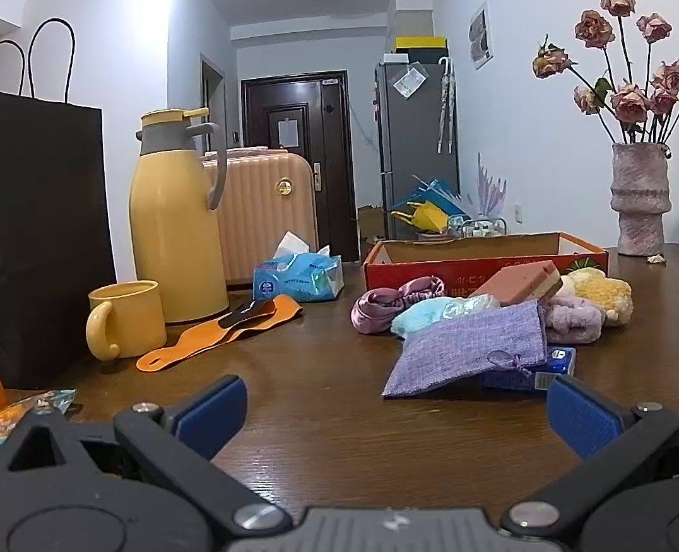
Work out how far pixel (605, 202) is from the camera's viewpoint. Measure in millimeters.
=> 1336 mm
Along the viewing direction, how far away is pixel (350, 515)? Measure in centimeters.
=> 6.0 cm
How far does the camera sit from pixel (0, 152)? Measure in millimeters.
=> 394 mm
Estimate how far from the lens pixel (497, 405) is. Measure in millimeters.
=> 348 mm
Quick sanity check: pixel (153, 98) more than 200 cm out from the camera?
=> yep
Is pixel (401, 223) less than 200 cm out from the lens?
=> nope
